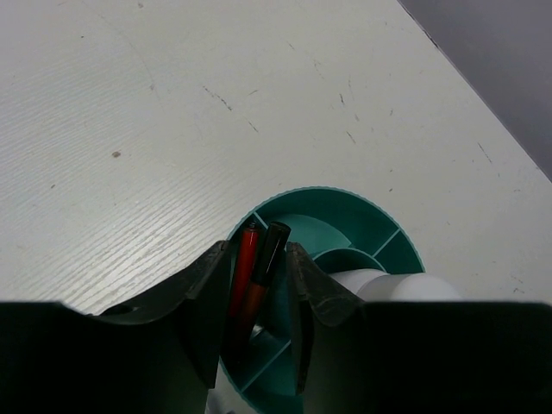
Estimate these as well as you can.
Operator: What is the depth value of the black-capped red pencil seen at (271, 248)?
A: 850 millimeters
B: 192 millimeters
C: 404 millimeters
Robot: B: 192 millimeters
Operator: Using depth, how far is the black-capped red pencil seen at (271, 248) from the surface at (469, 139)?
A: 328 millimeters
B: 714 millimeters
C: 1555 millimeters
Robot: A: 328 millimeters
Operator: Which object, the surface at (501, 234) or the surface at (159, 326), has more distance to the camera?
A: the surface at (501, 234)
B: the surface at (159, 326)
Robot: A: the surface at (501, 234)
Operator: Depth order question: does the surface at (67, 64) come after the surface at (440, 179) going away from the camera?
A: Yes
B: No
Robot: B: No
